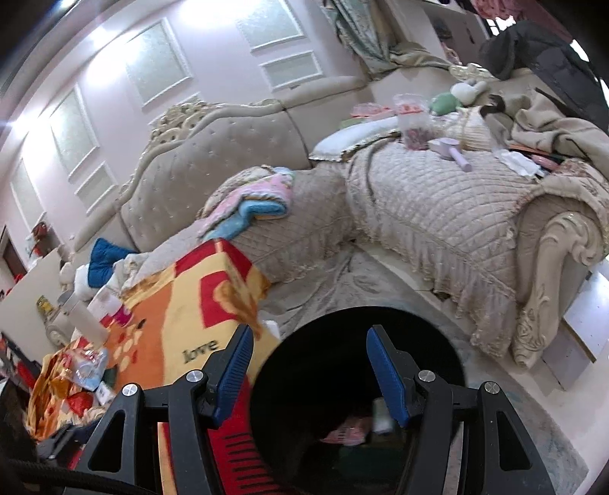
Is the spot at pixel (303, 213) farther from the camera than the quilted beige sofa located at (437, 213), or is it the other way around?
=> The spot at pixel (303, 213)
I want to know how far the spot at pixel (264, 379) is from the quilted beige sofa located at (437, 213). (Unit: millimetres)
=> 604 mm
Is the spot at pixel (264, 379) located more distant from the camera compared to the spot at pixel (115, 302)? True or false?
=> False
